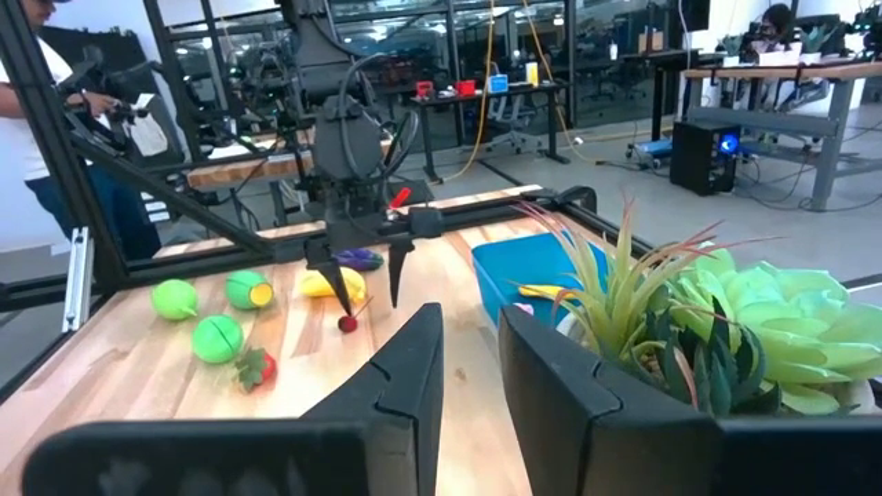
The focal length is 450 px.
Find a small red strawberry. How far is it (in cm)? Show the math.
Location: (255, 365)
Edge pixels: (245, 352), (264, 382)
Span in the image = √((264 − 245)² + (382 − 352)²) = 36 px
Actual span ≈ 3.4 cm
Distance from the camera = focal length × actual span / span in the image = 450 × 3.4 / 36 = 42.5 cm
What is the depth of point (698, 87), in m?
3.400
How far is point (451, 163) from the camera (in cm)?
453.5
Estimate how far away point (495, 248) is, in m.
0.506
